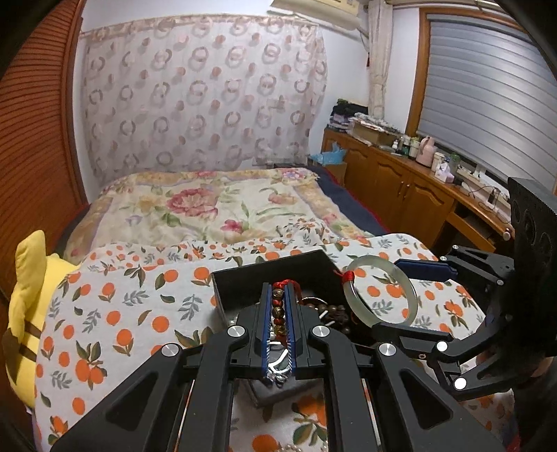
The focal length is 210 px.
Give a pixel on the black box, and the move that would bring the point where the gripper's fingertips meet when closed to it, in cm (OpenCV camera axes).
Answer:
(243, 278), offset (-3.5, 0.8, 8.4)

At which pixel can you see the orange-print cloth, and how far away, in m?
[132, 302], 0.209 m

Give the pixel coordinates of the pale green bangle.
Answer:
[407,283]

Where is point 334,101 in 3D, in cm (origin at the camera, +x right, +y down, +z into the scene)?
(59.1, -142.0, 185.9)

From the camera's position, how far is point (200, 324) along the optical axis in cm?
20.8

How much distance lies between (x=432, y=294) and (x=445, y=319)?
5.2cm

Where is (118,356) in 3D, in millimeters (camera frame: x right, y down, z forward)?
(-168, 126, 151)

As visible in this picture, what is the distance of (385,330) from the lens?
11.3 centimetres

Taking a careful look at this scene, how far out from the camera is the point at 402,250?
1.188ft

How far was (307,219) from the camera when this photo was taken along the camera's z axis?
3.044 feet

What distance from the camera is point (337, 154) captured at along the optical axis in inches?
69.95

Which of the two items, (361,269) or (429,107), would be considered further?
(429,107)

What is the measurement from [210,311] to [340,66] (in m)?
2.41

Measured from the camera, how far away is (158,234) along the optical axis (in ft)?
2.42

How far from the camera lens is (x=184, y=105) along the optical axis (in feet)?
4.75

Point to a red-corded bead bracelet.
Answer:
[278,309]

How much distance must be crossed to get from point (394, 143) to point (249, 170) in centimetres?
125.1

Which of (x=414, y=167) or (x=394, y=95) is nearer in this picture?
(x=414, y=167)

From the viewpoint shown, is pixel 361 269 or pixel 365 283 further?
pixel 361 269

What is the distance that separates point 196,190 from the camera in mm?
1058

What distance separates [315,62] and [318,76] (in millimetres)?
155
